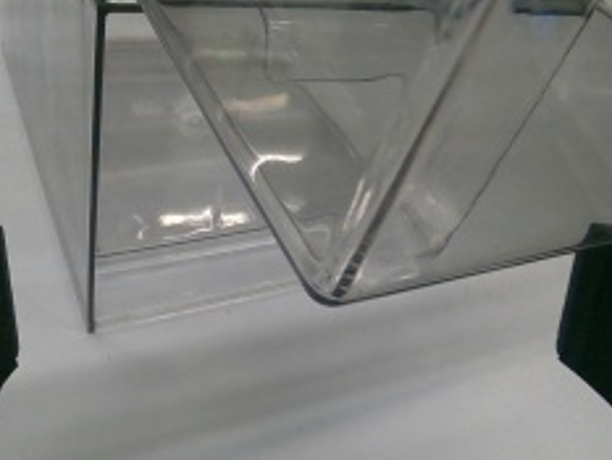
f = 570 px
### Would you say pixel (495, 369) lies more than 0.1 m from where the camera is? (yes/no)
Yes

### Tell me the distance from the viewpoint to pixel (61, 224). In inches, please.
~7.7 in

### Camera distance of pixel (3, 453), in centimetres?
~14.7 cm

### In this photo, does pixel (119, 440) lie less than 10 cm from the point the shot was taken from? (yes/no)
No

